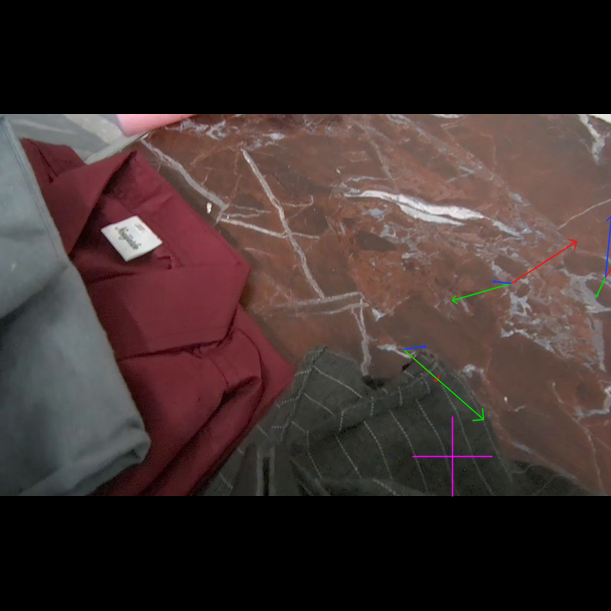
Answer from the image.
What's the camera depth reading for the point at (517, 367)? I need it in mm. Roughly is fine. Depth: 197 mm.
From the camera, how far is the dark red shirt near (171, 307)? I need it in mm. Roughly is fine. The dark red shirt near (171, 307) sits about 164 mm away.
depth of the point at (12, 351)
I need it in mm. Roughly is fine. Estimated at 113 mm.
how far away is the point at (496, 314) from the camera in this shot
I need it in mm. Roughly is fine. Somewhere near 211 mm.
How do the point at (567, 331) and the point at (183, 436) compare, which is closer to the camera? It's the point at (183, 436).
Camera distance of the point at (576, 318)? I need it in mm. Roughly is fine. Approximately 215 mm.
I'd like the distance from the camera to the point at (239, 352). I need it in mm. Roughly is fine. Roughly 160 mm.
